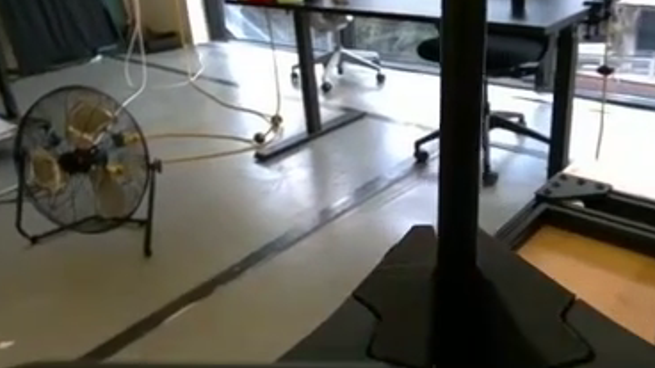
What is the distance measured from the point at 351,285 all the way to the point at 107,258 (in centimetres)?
91.1

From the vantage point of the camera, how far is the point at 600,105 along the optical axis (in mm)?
2865

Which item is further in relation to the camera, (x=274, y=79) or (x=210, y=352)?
(x=274, y=79)

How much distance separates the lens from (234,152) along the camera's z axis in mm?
2964

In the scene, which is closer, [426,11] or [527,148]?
[426,11]

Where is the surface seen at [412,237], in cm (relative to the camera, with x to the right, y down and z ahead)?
(1.5, 0.9, 9.8)

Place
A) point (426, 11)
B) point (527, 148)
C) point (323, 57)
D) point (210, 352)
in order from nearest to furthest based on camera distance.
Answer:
point (210, 352), point (426, 11), point (527, 148), point (323, 57)

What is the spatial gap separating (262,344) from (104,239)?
0.936 meters

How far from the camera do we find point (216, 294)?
1938 mm

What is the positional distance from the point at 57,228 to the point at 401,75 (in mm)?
2318

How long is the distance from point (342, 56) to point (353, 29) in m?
0.209

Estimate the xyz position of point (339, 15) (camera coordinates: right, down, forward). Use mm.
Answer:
(47, -643, 2161)

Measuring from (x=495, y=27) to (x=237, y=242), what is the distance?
120.2 centimetres

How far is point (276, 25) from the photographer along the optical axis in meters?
4.232

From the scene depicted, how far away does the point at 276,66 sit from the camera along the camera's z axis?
4.128 meters

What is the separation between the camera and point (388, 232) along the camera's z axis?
2184 mm

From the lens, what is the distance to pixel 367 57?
3.823 meters

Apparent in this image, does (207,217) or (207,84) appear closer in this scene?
(207,217)

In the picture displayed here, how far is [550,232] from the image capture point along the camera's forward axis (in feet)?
1.829

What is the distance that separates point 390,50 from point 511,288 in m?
3.808

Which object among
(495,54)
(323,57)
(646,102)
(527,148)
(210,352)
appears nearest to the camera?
(210,352)

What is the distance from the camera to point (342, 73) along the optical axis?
4.018m

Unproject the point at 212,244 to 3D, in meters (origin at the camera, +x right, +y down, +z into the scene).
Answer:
(-0.420, 0.221, 2.218)
